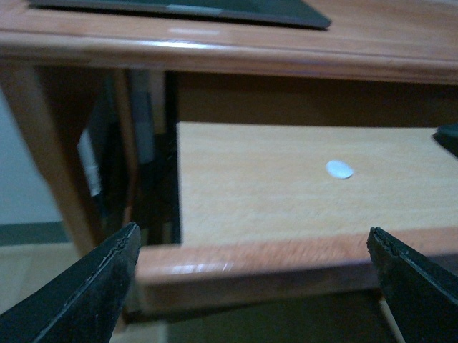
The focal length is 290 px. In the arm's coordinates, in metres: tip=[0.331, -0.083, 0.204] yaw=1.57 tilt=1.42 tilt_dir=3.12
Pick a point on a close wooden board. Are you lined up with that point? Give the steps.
Close wooden board: at (256, 184)
Spot straight below the gripper: (228, 326)
Error right in the picture ≈ 0.022 m
Error up in the picture ≈ 0.109 m
Picture right, in the arm's axes = (cos(yaw), sin(yaw)) = (cos(1.57), sin(1.57)) = (0.001, 1.000)
Picture up, in the arm's axes = (-sin(yaw), cos(yaw)) = (-1.000, 0.001)
Move = error right · picture right + error up · picture up = 0.022 · (0.001, 1.000) + 0.109 · (-1.000, 0.001) = (-0.109, 0.022) m
Target = tip + move = (0.331, -0.083) + (-0.109, 0.022) = (0.222, -0.061) m
Length of the move = √((-0.109)² + 0.022²) = 0.111 m
Lined up (within 0.02 m)? 0.111 ≥ 0.02, so no
